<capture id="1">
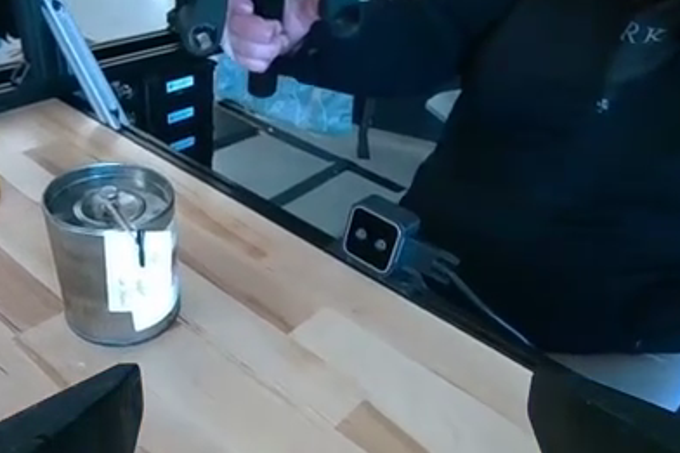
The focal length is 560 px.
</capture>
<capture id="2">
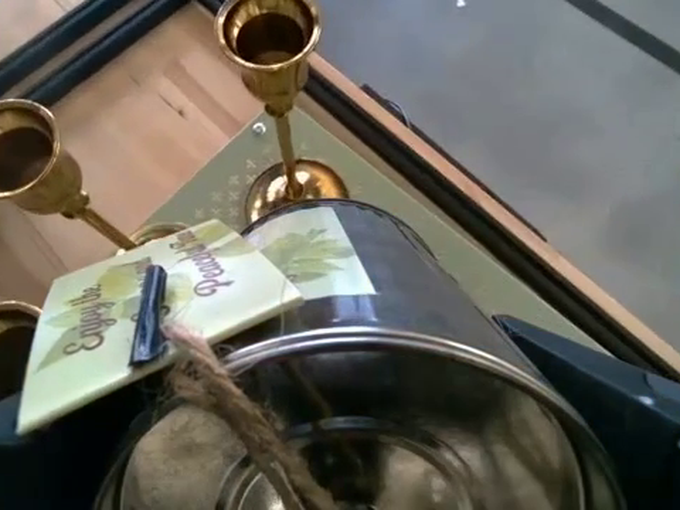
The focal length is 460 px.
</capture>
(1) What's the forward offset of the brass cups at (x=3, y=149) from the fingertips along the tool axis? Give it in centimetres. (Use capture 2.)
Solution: The brass cups at (x=3, y=149) is 5.0 centimeters ahead.
